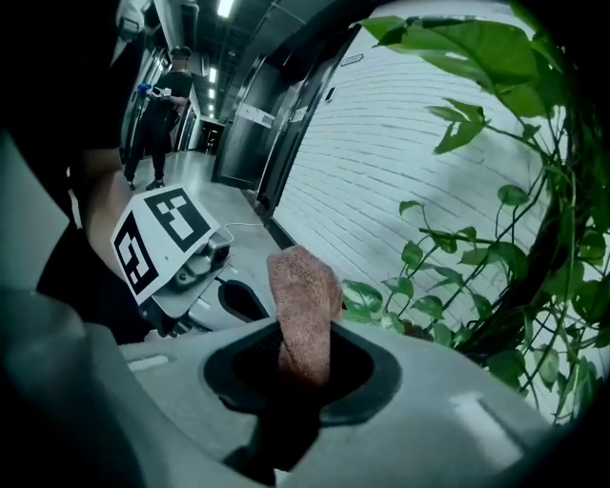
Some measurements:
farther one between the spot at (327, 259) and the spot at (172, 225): the spot at (327, 259)
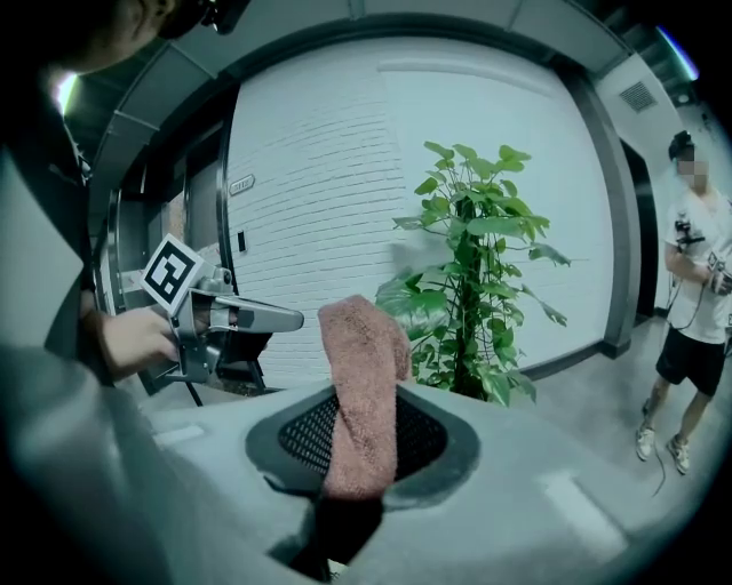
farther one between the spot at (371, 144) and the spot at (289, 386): the spot at (289, 386)
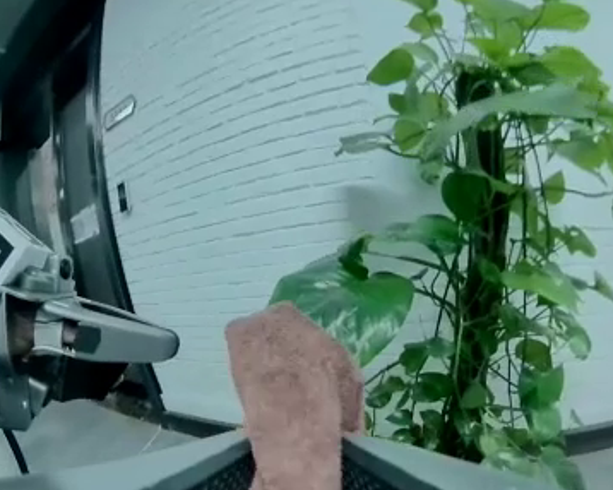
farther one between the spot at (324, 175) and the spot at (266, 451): the spot at (324, 175)
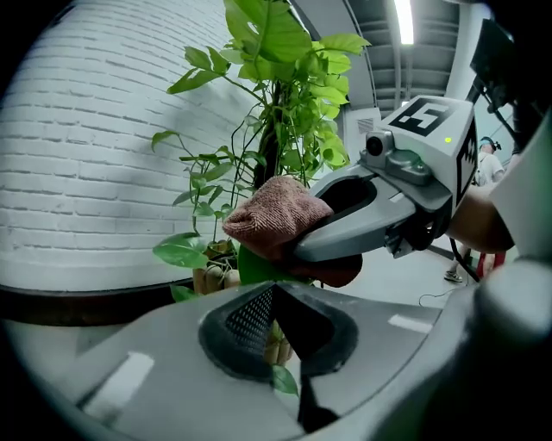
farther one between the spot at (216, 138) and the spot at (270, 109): the spot at (216, 138)
